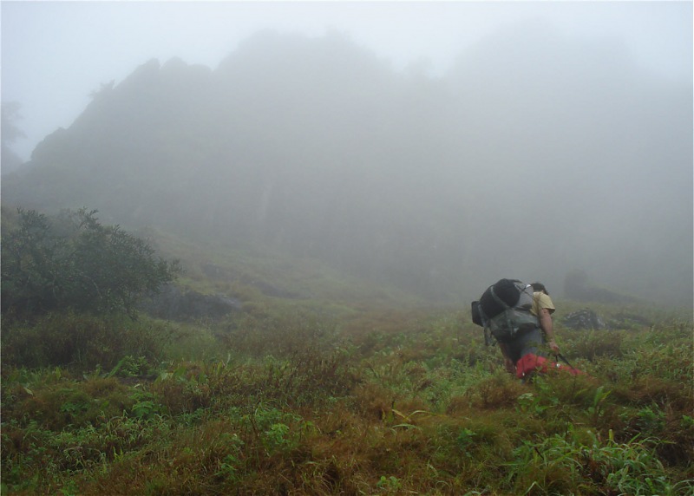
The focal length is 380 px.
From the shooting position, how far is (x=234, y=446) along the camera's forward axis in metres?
2.97

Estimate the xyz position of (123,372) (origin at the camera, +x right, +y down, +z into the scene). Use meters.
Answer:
(-3.62, 2.02, 6.09)

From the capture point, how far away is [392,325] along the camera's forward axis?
13.6 metres

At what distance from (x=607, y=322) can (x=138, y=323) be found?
13.8 m

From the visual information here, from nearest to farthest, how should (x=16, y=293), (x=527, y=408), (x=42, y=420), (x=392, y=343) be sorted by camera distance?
(x=527, y=408), (x=42, y=420), (x=16, y=293), (x=392, y=343)

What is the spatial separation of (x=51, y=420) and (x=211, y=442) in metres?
2.81

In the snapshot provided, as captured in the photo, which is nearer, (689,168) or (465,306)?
(465,306)

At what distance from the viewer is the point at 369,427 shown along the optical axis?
3.45m

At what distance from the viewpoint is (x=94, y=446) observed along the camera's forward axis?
378 centimetres

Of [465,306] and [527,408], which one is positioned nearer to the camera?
[527,408]

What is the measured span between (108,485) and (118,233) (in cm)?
945

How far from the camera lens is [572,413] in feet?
11.8

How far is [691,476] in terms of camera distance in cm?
281

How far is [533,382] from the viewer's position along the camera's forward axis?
14.1 feet

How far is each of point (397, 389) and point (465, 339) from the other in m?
4.79

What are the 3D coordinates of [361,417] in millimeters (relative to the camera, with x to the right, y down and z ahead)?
(154, 1822, 4039)

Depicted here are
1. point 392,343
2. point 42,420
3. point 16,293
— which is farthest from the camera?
point 392,343

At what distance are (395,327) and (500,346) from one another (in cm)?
798

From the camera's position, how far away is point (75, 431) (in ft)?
13.8

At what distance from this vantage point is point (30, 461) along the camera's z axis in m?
3.64

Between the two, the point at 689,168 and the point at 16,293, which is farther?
the point at 689,168

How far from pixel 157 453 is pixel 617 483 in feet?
11.4

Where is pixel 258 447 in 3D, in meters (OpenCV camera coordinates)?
(-0.69, 1.56, 2.95)
